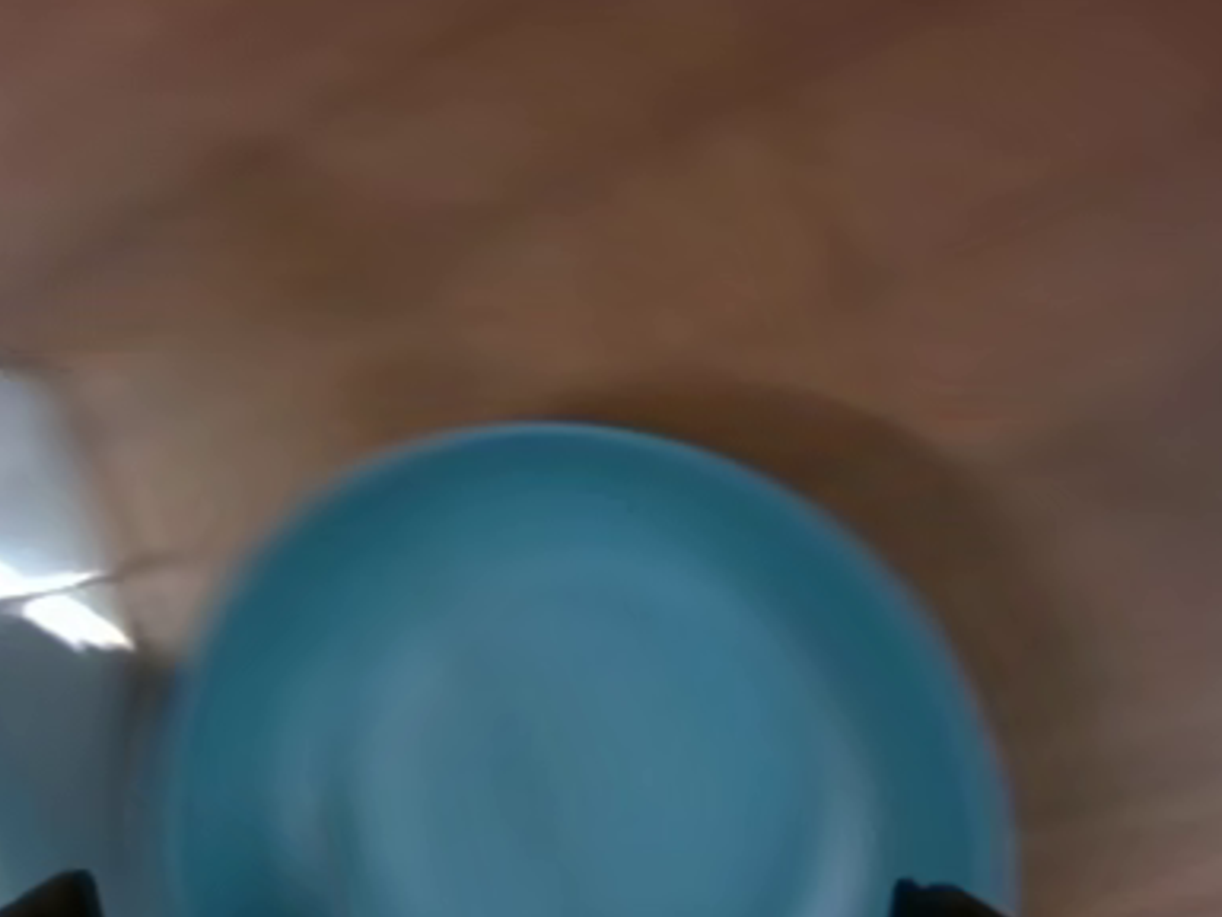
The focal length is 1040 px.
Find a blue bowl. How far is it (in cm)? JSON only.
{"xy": [577, 749], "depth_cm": 28.1}
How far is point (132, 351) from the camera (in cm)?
29.6
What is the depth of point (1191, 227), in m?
0.241
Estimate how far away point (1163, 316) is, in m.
0.244
